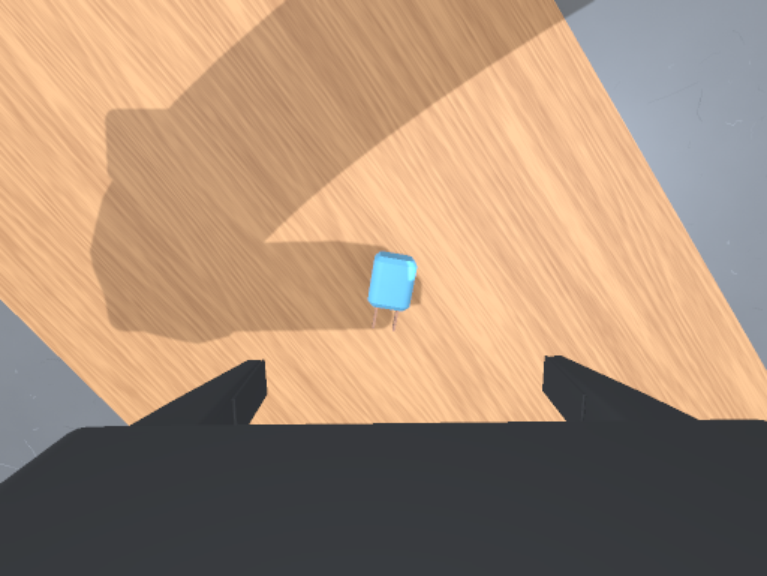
Operator: Would moving the gripper 0.06 m in its pointing direction leave it still before the plug at (391, 282)? Answer yes or no.
Robot: yes
Operator: Is the spot at (174, 299) further left than the gripper is? Answer yes or no.
Robot: yes
Operator: Is the spot at (309, 321) within 0.03 m of the gripper's line of approach? Answer yes or no.
Robot: no
Operator: TCP to the spot at (71, 231), side/vertical/depth components (m)? Round it.
Robot: 0.20 m left, 0.04 m up and 0.11 m forward
Operator: gripper pushed 0.053 m where it points... still short of the spot at (309, 321)? Answer yes or no.
Robot: yes
Operator: By how much should the gripper move forward to bring its tips level with the spot at (174, 299) (m)? Round it.
Robot: 0.11 m
